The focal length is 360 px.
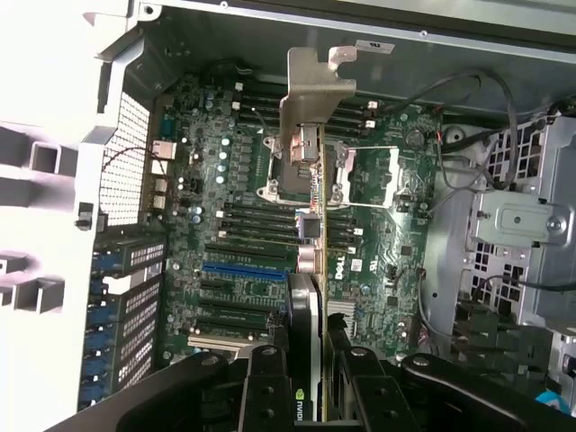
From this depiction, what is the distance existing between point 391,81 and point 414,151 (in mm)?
85

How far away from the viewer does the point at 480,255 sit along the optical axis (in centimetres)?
39.5

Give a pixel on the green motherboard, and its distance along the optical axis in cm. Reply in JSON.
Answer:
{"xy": [234, 206], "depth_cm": 38.4}

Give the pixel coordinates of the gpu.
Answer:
(315, 211)

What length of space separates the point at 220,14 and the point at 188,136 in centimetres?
16.4

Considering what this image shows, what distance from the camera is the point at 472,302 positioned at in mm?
344

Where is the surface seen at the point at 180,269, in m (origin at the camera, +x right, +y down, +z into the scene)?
(-0.118, 0.054, 0.391)

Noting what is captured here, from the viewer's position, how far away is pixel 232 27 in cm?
26.8

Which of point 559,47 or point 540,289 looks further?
point 540,289

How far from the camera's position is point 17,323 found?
40.6 cm

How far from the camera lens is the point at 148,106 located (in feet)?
1.111

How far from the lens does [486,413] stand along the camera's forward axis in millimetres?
82

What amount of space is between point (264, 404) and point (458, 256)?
0.391 meters

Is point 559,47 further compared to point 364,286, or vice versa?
point 364,286

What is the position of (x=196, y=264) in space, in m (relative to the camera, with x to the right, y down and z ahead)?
(-0.099, 0.048, 0.390)

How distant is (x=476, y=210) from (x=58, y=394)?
0.361m

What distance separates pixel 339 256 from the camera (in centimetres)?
39.2

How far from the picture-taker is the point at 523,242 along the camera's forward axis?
319 mm

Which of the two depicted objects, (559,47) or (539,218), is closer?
(559,47)
